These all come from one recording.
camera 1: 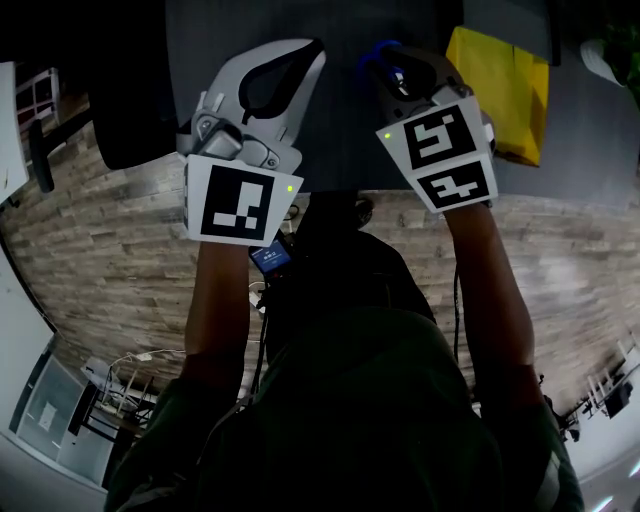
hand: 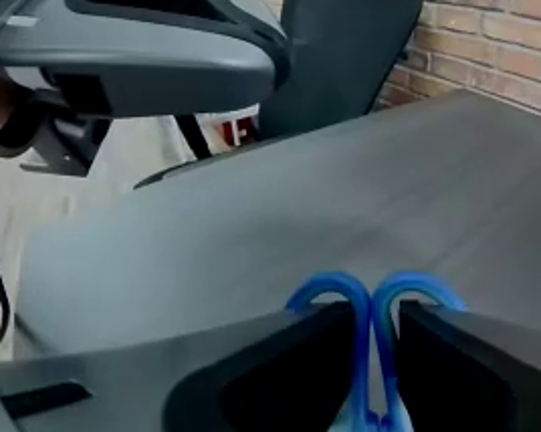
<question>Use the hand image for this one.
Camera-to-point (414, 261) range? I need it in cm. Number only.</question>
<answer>23.9</answer>
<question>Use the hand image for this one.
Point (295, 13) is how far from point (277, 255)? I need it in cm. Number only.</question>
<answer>79.5</answer>
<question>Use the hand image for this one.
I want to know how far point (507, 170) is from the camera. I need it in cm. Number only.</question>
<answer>30.3</answer>
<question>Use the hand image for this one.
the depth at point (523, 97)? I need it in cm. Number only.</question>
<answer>42.5</answer>
